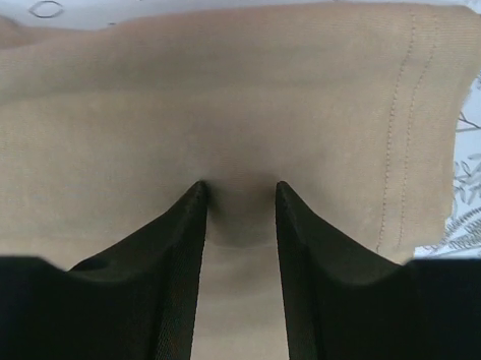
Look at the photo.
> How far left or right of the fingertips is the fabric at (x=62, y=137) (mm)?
66 millimetres left.
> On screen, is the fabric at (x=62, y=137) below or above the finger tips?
Above.
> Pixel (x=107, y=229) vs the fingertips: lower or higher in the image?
Lower.
